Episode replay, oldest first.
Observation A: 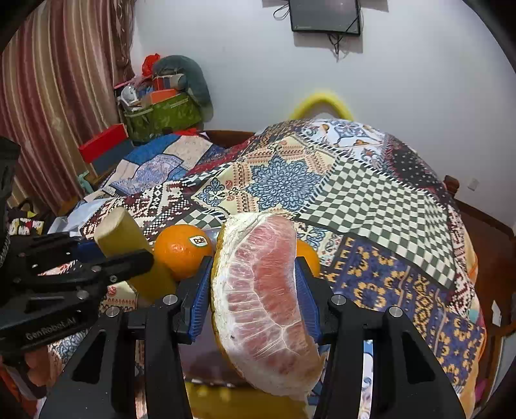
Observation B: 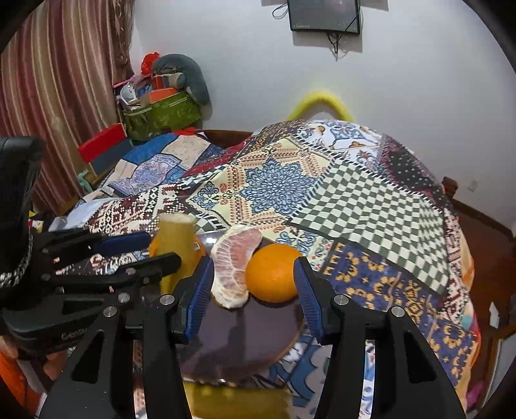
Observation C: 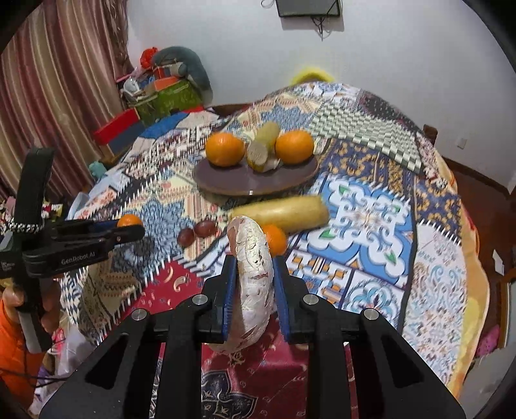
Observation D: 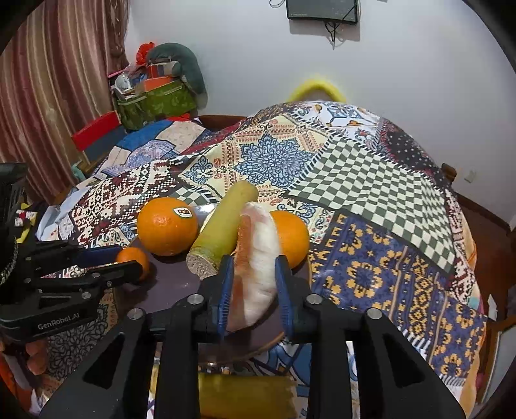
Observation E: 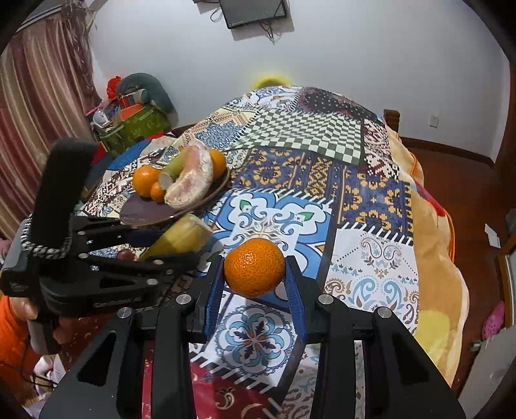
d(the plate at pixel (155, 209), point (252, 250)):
243 millimetres
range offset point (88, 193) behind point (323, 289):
697 millimetres
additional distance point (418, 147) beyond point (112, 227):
940 millimetres
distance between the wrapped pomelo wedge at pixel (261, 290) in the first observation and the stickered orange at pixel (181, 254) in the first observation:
118 millimetres
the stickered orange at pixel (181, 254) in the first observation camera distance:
187 millimetres
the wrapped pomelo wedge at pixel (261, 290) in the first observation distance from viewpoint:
95 millimetres
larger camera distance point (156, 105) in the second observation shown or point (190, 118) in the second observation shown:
point (190, 118) in the second observation shown
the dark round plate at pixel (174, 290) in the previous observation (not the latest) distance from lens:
172 millimetres
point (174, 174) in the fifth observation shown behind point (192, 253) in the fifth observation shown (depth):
91 millimetres
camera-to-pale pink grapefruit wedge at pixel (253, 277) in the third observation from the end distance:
110 millimetres
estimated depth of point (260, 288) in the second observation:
175 millimetres
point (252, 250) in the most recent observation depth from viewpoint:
106 millimetres
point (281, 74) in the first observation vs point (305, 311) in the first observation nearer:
point (305, 311) in the first observation
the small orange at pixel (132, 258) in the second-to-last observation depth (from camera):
158 millimetres
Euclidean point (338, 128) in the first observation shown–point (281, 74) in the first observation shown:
945 millimetres
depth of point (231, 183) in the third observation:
285 millimetres
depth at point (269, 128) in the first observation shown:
577 millimetres
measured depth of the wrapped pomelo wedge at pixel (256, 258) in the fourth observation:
121 millimetres
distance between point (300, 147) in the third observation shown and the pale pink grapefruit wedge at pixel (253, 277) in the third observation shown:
223 millimetres
